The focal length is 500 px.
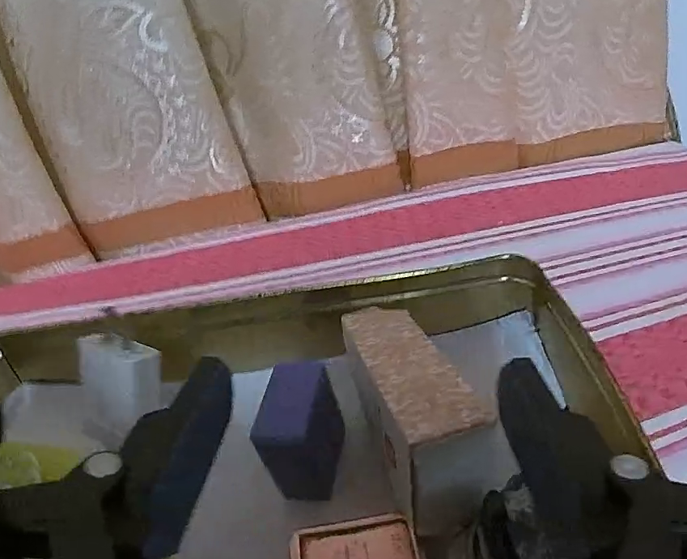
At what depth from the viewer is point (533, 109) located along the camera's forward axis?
35.7cm

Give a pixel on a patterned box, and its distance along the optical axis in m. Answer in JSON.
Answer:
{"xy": [414, 383], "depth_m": 0.145}

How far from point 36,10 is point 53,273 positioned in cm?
22.2

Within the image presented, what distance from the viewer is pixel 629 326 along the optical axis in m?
0.221

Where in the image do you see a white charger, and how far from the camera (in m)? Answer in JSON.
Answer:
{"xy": [119, 375], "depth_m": 0.195}

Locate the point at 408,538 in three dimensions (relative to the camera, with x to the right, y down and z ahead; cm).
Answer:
(1.9, 8.1, 14.0)

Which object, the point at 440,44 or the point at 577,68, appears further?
the point at 577,68

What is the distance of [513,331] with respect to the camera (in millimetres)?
215

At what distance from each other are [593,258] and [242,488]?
22.9 centimetres

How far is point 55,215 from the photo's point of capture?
1.184ft

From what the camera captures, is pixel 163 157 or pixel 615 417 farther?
pixel 163 157

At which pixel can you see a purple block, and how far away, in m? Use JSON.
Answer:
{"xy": [297, 436], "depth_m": 0.157}

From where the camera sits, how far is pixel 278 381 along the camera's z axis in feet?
0.587

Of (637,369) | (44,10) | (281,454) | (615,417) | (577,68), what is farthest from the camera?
(577,68)

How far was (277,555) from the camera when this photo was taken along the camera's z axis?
15.8 cm

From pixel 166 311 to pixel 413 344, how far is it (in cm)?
11.8

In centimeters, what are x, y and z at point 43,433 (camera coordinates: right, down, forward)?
(-15.4, 8.2, 21.5)

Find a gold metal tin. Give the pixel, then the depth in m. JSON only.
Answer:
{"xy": [568, 318], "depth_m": 0.168}

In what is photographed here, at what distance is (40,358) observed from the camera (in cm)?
23.2

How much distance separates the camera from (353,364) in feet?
0.593

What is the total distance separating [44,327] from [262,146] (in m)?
0.208
